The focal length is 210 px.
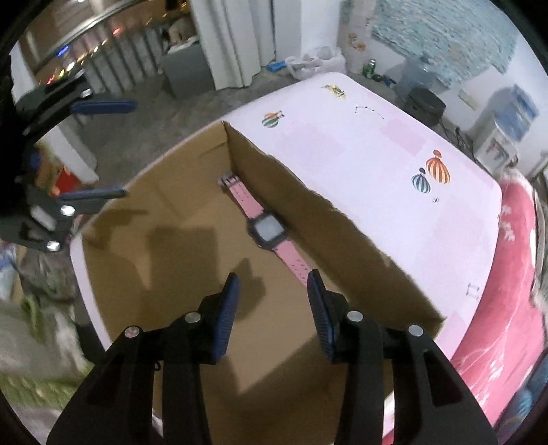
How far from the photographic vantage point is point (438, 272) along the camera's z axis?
0.226 m

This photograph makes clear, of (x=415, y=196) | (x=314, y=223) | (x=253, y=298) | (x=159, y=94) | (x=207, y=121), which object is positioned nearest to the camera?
(x=314, y=223)

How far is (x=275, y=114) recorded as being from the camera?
14.79 inches

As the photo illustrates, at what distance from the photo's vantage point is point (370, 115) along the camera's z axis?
0.378m

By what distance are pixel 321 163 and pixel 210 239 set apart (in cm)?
20.5

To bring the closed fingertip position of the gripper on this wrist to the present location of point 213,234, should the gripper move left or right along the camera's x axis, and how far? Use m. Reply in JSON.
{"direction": "left", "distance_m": 0.080}

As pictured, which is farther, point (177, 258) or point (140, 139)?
point (140, 139)

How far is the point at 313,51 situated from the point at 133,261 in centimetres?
172.5

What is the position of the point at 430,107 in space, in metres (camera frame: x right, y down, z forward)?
(1.051, -0.785, 0.930)

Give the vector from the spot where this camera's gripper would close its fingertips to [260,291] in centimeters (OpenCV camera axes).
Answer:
(-1.5, 4.2, 11.4)

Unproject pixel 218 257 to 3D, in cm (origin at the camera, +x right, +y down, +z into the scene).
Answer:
(-6.8, 4.0, 26.4)

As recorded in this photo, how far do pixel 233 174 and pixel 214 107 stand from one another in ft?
3.640

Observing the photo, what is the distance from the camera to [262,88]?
119.6 cm

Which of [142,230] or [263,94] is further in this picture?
[263,94]

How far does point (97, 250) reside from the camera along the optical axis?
0.627 feet

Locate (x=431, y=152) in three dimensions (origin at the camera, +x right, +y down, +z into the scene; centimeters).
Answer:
(33.3, -15.5, 32.7)

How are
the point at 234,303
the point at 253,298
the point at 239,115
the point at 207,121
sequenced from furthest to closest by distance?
the point at 207,121, the point at 239,115, the point at 253,298, the point at 234,303

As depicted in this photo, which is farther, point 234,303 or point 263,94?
point 263,94

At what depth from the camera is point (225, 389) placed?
19.3 cm

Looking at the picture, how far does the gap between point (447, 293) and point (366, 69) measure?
1.801 m

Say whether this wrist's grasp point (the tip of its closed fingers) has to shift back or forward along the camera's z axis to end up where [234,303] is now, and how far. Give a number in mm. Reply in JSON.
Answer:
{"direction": "back", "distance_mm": 27}

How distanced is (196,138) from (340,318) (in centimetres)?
23.1

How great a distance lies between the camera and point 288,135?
350mm

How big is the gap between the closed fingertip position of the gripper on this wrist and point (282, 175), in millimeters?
115

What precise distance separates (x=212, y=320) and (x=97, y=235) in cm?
22.0

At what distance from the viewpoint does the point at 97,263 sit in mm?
179

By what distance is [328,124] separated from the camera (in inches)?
14.21
